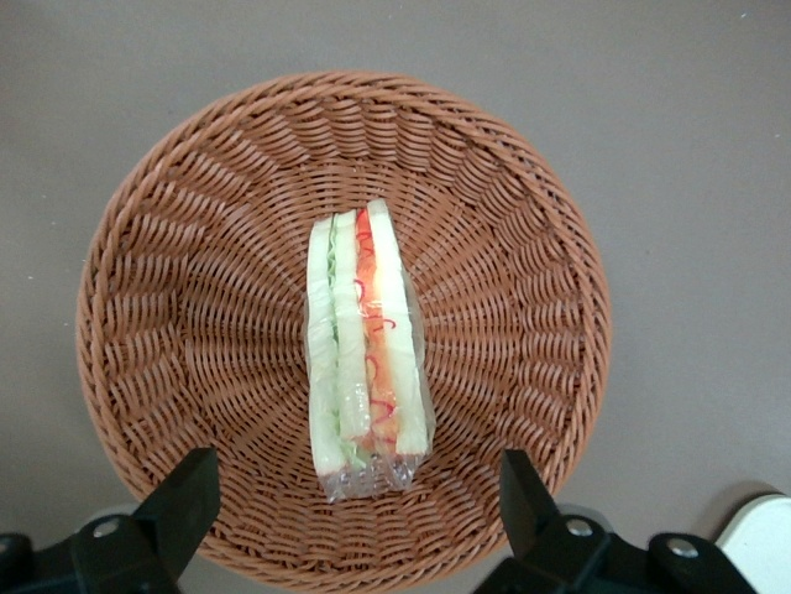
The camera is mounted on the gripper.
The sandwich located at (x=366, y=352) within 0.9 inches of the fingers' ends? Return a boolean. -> false
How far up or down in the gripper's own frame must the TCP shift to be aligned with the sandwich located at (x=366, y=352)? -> 0.9 inches up
